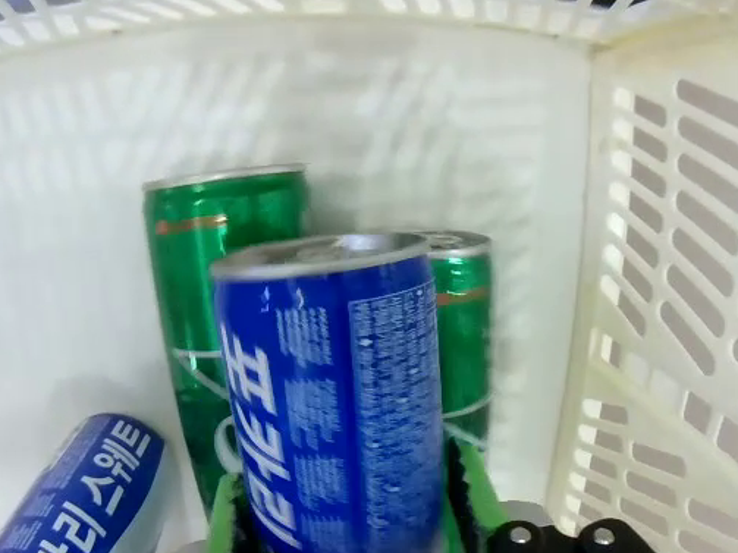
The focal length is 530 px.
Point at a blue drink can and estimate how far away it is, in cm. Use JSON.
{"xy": [332, 446], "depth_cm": 10.5}
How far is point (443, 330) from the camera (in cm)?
14.6
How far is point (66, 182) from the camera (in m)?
0.167
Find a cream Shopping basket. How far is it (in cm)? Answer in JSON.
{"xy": [690, 314], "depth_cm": 13.9}
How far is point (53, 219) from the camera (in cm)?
17.1
